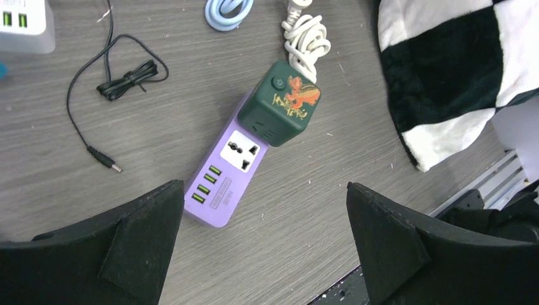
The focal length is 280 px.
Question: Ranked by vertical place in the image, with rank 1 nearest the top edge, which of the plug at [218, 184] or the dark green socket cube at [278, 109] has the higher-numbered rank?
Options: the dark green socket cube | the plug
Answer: the plug

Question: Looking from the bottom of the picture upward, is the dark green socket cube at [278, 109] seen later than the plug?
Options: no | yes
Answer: yes

